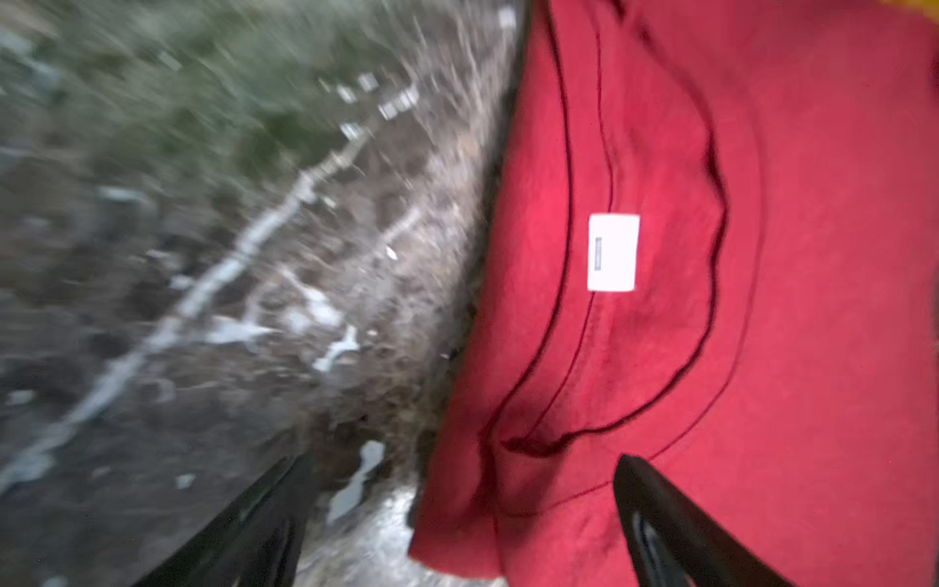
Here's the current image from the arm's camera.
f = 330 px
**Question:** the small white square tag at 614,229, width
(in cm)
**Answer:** 1.9 centimetres

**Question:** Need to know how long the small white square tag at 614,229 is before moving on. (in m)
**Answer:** 0.026 metres

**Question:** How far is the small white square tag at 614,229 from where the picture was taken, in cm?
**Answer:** 11.8 centimetres

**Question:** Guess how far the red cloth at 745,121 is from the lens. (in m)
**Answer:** 0.125 metres

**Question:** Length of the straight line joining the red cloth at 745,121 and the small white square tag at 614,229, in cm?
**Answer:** 6.7 centimetres

